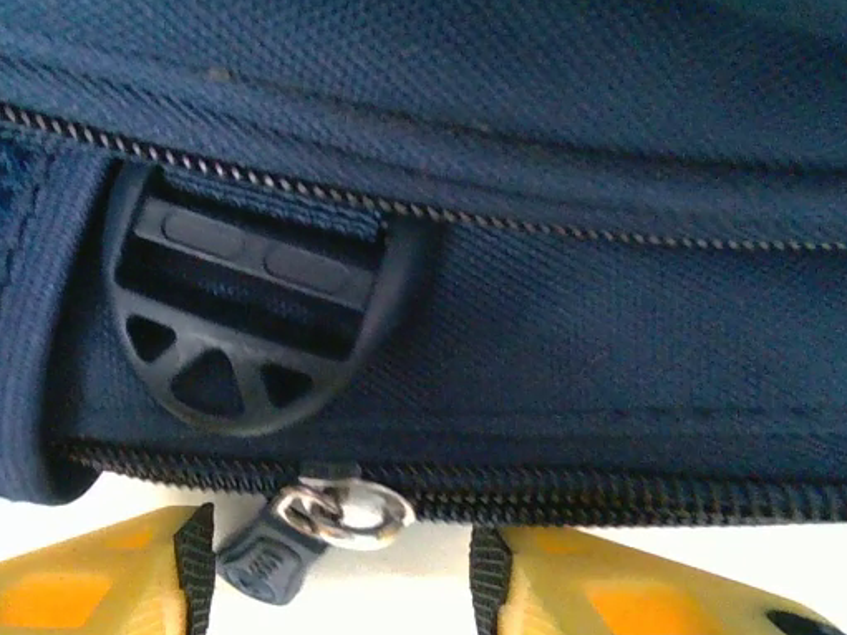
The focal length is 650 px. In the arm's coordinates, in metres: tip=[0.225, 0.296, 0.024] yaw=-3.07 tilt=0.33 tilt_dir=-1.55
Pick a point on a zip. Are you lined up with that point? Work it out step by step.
Zip: at (0, 118)
Going straight down, the gripper lands at: (343, 537)
Gap right in the image ≈ -0.037 m
Gap up in the image ≈ 0.056 m
Image right, in the arm's axes = (cos(yaw), sin(yaw)) = (cos(-3.07), sin(-3.07)) = (-0.997, -0.072)
Image up, in the arm's axes = (-sin(yaw), cos(yaw)) = (0.072, -0.997)
Move = gap right * image right + gap up * image up = -0.037 * (-0.997, -0.072) + 0.056 * (0.072, -0.997) = (0.041, -0.053) m
Goal = tip + move = (0.225, 0.296) + (0.041, -0.053) = (0.266, 0.243) m
Length of the move = sqrt(0.041^2 + (-0.053)^2) = 0.067 m
Lined up (within 0.02 m)? 0.067 >= 0.02, so no
